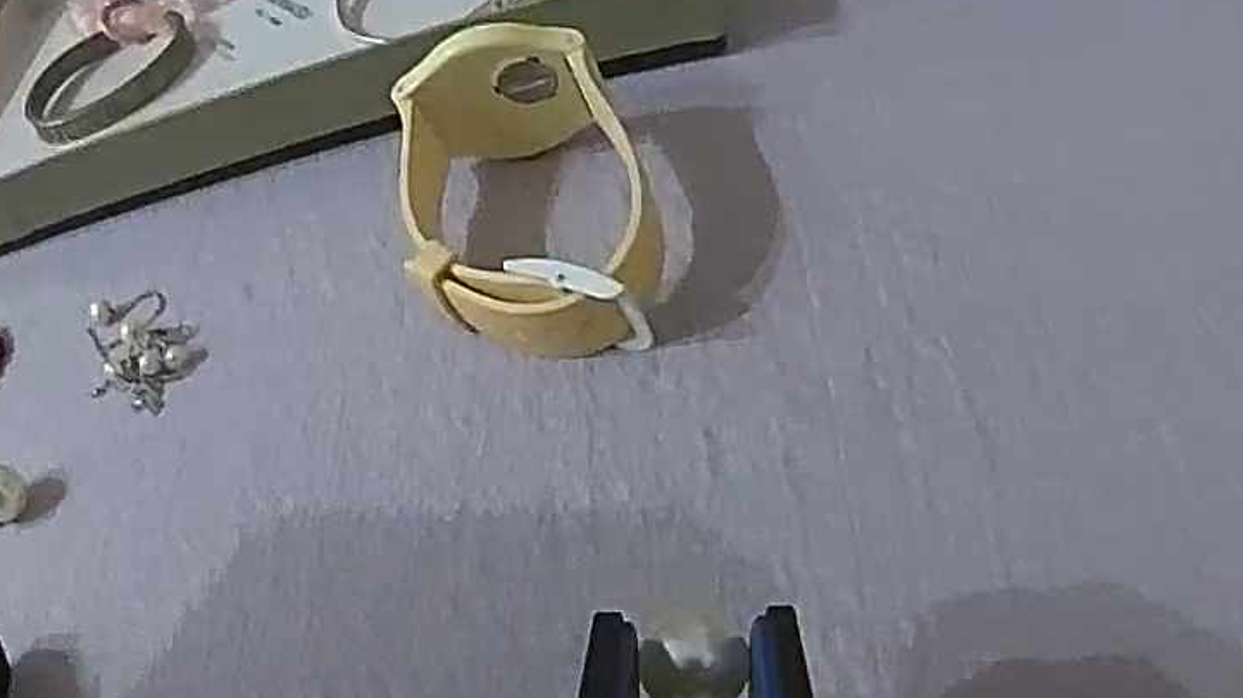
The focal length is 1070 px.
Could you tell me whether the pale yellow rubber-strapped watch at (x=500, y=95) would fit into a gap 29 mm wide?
no

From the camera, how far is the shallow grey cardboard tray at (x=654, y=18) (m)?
Close to 0.256 m.

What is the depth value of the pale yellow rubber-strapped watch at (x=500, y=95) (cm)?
About 23.3 cm.

